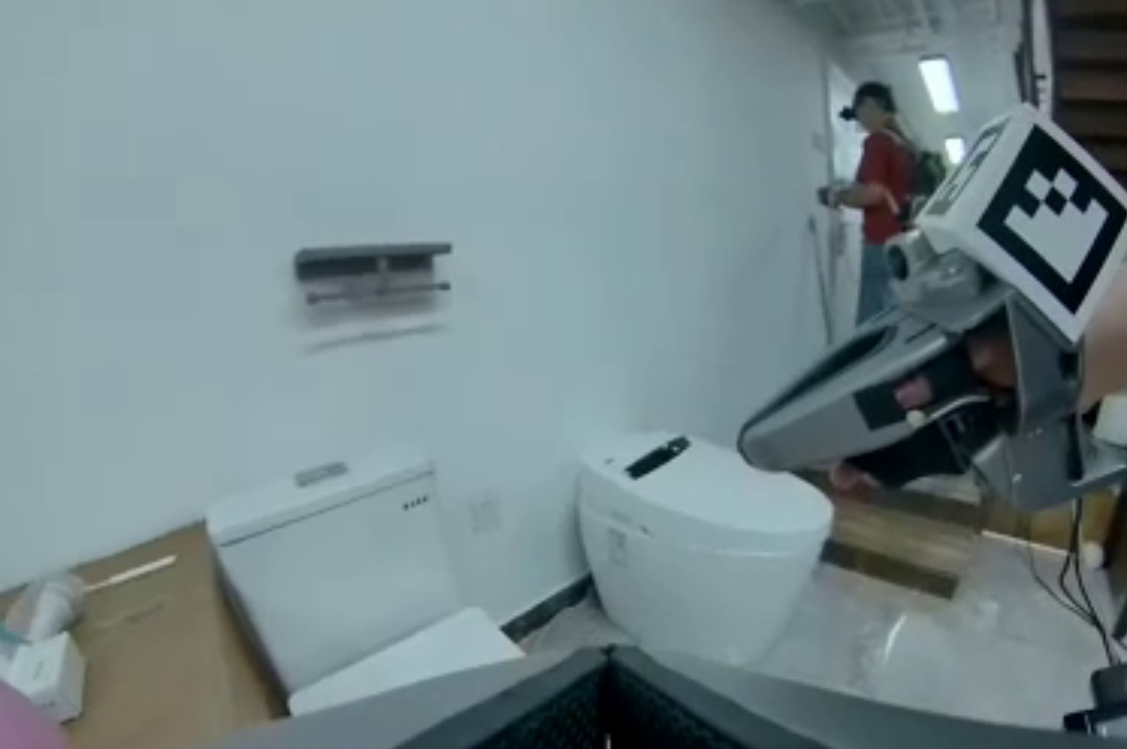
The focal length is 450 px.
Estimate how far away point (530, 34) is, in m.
0.98
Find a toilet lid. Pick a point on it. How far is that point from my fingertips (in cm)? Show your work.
Where the fingertips would meet: at (640, 627), depth ≈ 11.0 cm
Toilet lid: at (675, 487), depth ≈ 112.4 cm
Ahead = object depth - fingertip depth = 112.4 - 11.0 = 101.4 cm
Right of the fingertips ≈ 15.8 cm
Down from the fingertips ≈ 12.2 cm
Total distance = sqrt(ahead^2 + right^2 + down^2) = sqrt(101.4^2 + 15.8^2 + 12.2^2) = 103.3 cm
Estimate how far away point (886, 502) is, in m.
1.67
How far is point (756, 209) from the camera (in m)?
1.92
